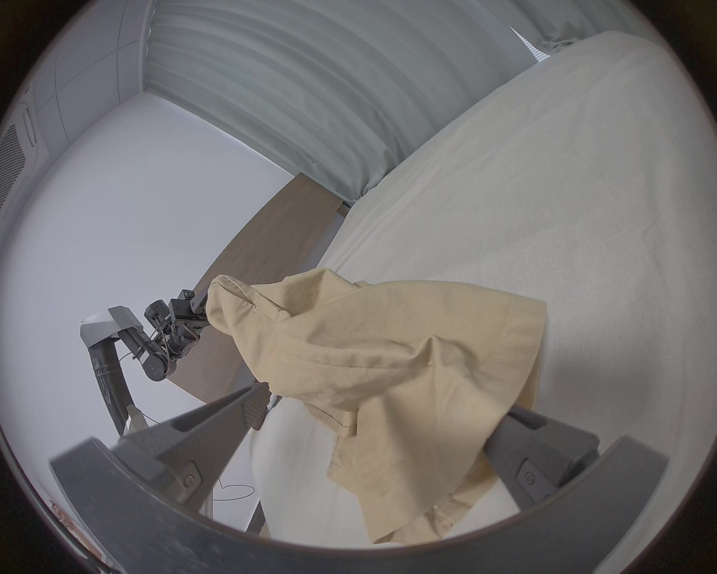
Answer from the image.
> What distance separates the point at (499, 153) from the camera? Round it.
Roughly 25 centimetres
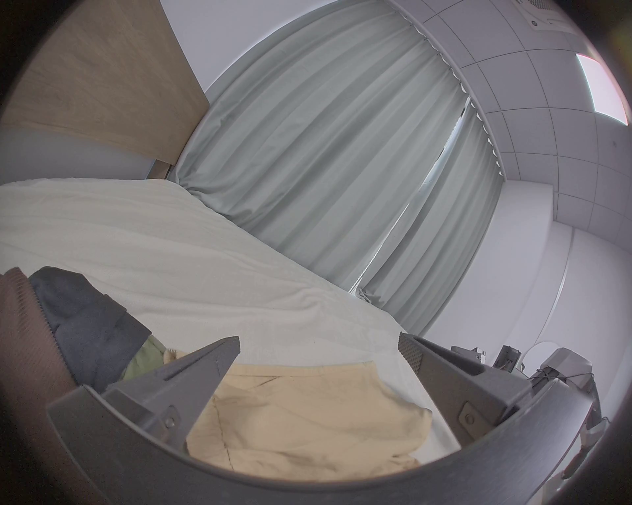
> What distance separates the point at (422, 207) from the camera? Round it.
Roughly 125 centimetres
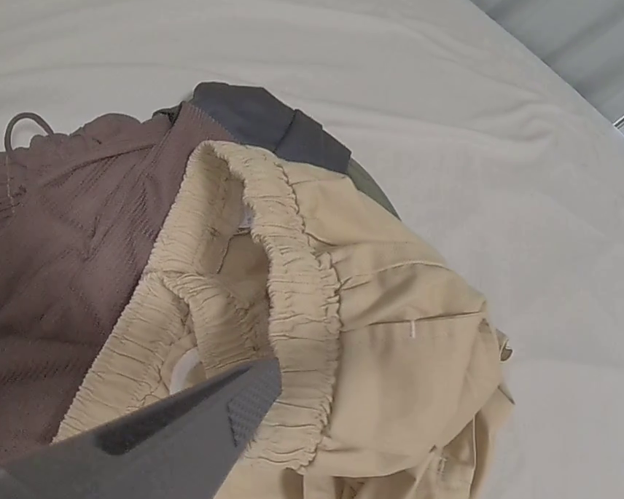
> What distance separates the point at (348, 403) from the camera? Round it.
Roughly 15 centimetres
